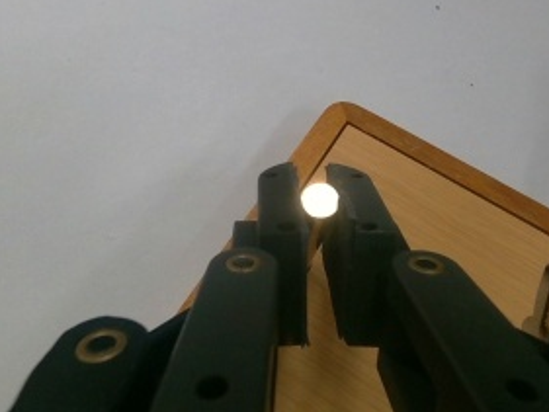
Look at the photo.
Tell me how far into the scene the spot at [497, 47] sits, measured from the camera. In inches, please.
8.2 inches
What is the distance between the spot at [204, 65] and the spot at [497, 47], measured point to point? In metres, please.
0.146 metres
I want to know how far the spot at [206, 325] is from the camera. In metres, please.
0.060 metres
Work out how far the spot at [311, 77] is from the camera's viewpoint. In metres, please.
0.178 metres
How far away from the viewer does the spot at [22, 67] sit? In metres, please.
0.155 metres
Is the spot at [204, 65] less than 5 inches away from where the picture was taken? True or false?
false
